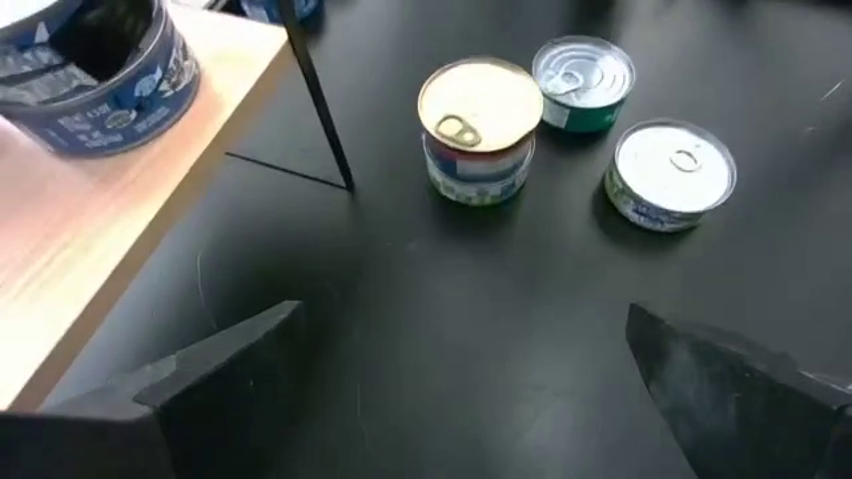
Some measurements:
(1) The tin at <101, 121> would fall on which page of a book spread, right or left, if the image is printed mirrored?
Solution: Right.
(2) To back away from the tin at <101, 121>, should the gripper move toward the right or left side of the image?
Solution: Right.
